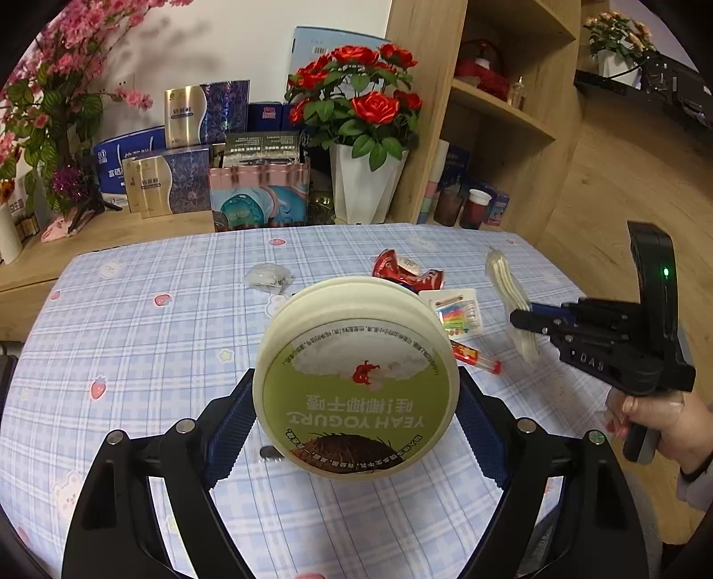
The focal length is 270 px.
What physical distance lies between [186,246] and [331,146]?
350mm

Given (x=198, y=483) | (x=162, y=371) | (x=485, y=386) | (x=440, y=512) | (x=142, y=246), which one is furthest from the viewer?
(x=142, y=246)

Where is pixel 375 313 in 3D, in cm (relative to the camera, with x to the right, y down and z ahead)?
(0.6, 0.5, 8.5)

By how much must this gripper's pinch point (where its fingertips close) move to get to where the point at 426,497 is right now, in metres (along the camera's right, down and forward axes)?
(0.064, 0.145, 0.060)

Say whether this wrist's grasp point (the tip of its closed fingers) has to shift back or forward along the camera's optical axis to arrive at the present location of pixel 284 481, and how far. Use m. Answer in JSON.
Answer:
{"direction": "forward", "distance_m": 0.058}

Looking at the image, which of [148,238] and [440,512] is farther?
[148,238]

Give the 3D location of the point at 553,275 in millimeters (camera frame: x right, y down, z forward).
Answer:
(516, -53, 575)

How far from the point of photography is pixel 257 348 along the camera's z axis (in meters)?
0.292

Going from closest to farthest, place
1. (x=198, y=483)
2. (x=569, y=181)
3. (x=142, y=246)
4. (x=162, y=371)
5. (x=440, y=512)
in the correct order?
(x=198, y=483)
(x=440, y=512)
(x=162, y=371)
(x=142, y=246)
(x=569, y=181)

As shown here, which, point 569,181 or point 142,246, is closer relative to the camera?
point 142,246

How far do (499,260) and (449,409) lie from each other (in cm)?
15.6

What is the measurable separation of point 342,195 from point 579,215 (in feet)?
2.382

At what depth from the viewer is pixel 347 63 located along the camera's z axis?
0.336m

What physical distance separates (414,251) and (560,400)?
1.216 ft

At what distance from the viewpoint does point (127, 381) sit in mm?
215

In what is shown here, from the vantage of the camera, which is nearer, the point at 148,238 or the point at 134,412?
the point at 134,412

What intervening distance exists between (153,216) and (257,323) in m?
0.521

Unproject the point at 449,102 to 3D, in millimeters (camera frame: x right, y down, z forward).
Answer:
(321, -657, 720)

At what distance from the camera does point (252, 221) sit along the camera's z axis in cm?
50.2

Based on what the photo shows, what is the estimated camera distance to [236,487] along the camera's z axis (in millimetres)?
174

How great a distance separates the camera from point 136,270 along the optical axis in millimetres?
353

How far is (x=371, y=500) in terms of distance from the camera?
0.186 meters

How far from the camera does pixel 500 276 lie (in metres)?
0.207

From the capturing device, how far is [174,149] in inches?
19.27

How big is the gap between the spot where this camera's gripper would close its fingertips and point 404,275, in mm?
247

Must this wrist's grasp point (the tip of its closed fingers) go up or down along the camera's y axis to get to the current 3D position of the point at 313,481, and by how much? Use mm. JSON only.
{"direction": "down", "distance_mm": 123}

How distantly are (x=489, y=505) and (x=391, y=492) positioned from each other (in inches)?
4.03
